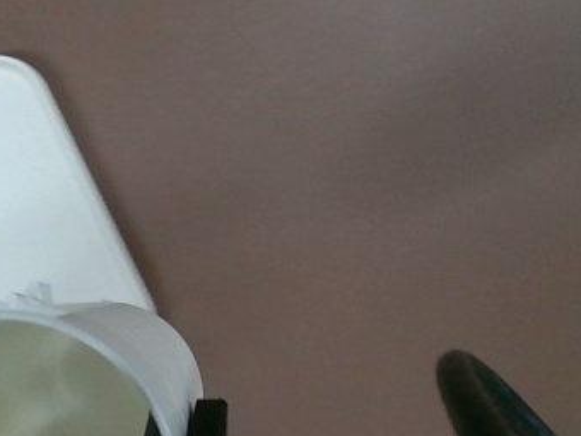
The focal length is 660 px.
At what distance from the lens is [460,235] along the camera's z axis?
0.452 m

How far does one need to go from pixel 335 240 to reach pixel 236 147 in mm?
90

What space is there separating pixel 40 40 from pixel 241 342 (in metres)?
0.240

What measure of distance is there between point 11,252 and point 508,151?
0.335 m

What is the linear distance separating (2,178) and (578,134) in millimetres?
378

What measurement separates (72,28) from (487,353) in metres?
0.351

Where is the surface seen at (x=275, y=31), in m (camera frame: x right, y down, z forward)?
(-0.010, -0.119, 0.419)

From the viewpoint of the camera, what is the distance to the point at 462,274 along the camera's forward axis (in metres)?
0.457

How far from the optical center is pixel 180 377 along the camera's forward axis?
18.1cm

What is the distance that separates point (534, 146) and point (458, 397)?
12.00 inches

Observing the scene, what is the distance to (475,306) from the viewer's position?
0.462m

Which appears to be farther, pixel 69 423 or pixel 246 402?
pixel 246 402

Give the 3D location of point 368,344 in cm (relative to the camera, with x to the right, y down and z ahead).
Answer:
(5.2, 8.6, 46.0)

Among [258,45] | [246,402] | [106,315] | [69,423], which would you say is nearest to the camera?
[106,315]

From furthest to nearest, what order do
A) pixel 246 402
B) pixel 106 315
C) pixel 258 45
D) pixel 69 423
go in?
1. pixel 246 402
2. pixel 258 45
3. pixel 69 423
4. pixel 106 315

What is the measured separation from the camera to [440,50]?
0.430 meters

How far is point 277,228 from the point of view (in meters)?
0.441

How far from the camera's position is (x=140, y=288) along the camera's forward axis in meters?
0.434

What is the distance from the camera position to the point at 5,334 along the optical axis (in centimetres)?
20.5

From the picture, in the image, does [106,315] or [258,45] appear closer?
[106,315]

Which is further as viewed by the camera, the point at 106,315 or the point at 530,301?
the point at 530,301

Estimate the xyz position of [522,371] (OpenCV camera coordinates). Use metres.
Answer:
(0.158, 0.105, 0.472)

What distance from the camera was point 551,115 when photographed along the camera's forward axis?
0.443 meters
